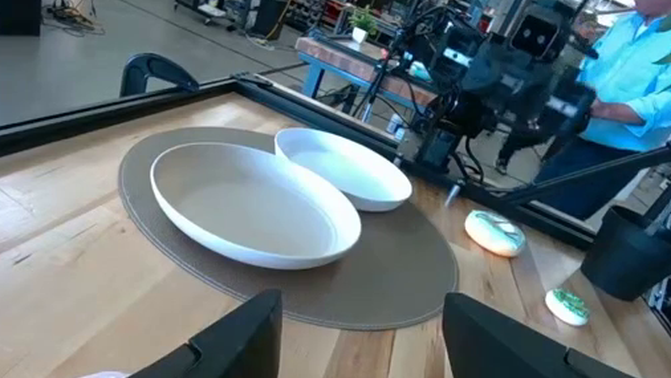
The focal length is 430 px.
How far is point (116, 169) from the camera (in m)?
0.41
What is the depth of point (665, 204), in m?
0.65
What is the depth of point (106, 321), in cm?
26.7
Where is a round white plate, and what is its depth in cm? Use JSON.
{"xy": [255, 207], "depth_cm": 43.1}
